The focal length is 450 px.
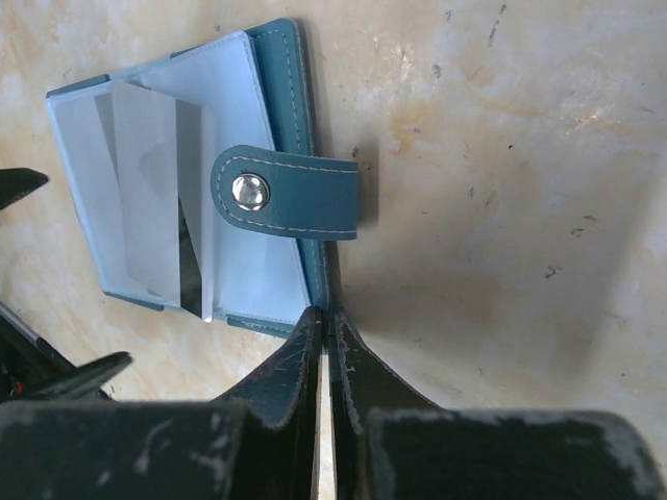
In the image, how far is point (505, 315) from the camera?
0.381 ft

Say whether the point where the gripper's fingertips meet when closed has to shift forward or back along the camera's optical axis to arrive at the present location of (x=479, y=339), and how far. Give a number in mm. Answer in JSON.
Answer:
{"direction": "back", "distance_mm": 26}

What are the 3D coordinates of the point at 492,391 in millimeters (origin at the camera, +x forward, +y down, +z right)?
(125, 40, 45)

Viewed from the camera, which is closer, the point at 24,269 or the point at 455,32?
the point at 455,32

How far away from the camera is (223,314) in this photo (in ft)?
0.586

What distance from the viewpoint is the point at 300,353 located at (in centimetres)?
10.0

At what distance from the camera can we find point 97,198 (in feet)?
0.695

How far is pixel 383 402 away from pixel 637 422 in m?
0.072

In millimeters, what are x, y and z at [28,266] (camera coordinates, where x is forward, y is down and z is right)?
(317, 11, -215)

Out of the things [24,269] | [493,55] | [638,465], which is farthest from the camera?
[24,269]

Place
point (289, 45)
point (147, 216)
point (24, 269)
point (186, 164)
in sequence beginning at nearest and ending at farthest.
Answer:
1. point (289, 45)
2. point (186, 164)
3. point (147, 216)
4. point (24, 269)

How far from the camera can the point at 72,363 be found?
32.3 centimetres

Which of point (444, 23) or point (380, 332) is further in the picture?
point (380, 332)

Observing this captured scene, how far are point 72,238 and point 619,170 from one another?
26.8 cm

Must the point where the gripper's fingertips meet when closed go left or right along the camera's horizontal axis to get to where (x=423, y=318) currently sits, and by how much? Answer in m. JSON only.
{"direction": "right", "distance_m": 0.028}

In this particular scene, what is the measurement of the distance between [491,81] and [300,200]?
0.173ft

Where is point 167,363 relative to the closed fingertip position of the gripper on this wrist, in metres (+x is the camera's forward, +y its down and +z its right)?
(0.086, 0.037, -0.085)

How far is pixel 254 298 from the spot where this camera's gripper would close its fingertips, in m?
0.032

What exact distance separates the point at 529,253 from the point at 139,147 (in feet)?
0.482

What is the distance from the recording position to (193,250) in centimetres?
17.5

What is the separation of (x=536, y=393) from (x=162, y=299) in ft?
0.504

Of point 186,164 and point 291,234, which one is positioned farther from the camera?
point 186,164

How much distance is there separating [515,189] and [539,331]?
37 mm

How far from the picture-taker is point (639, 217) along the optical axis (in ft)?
0.303

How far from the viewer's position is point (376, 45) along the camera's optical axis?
11.6 centimetres

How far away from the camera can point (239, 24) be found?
14.1 centimetres

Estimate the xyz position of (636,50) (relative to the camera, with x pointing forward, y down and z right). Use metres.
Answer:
(0.085, -0.038, 0.058)
